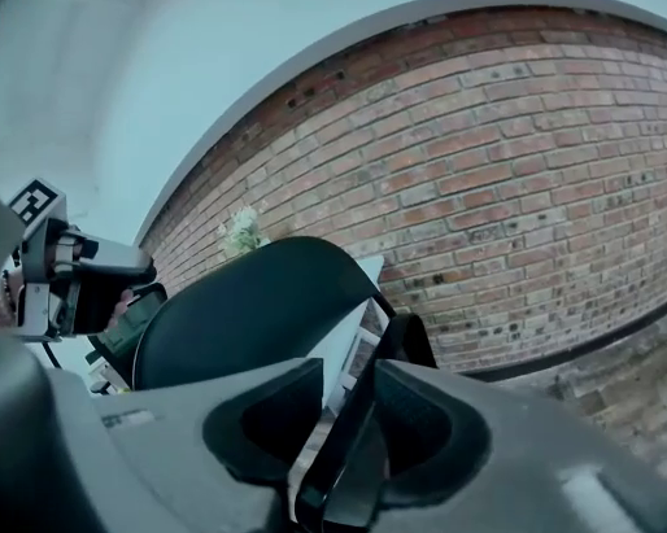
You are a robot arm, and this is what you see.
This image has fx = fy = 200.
Q: Where in the image do you see the curved backrest, and how far from the camera (in metres)?
A: (256, 306), 0.26 m
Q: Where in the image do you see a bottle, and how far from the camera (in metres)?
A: I don't see a bottle.
Q: Taking 0.3 m as the threshold, is pixel (505, 187) beyond it from the camera?
A: Yes.
